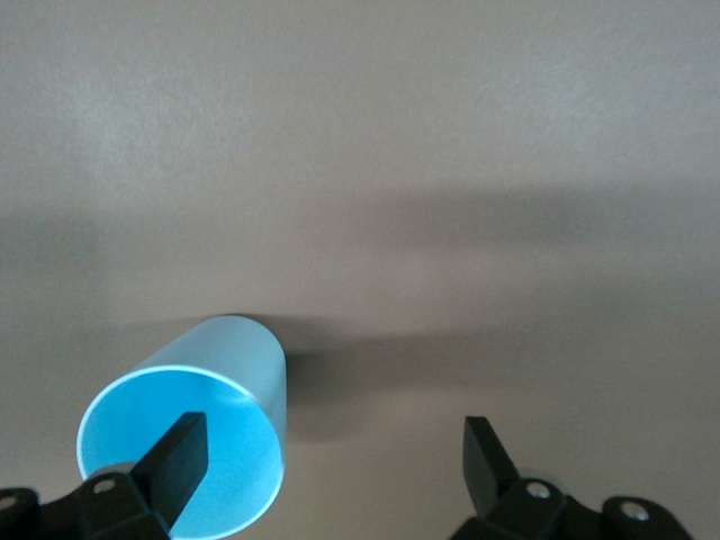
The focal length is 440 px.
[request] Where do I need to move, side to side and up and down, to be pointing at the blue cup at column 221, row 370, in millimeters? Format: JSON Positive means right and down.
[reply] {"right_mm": -42, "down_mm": -27}
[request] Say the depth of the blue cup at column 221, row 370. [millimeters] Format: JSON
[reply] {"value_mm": 160}
